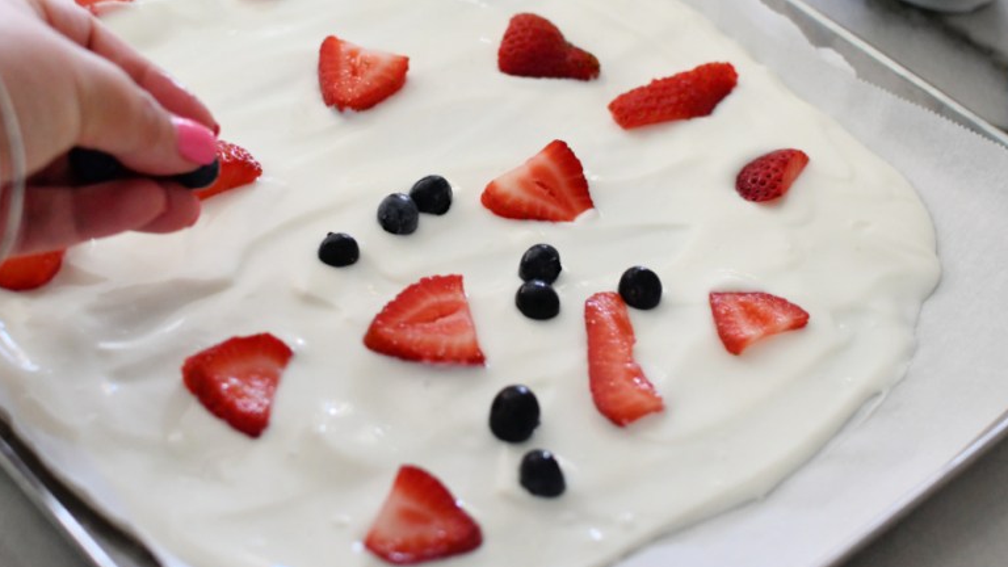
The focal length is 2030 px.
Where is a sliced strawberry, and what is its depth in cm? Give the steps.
Pixel: (616, 364)
Edges: (597, 294), (630, 423)
Size in the image = √((630 − 597)² + (423 − 294)²) = 133 px
Physical size ≈ 3.8 cm
Depth = focal length × physical size ÷ size in the image = 2030 × 3.8 ÷ 133 = 58.0 cm
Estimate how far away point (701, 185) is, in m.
0.645
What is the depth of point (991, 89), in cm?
72.4
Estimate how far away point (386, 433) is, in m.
0.562
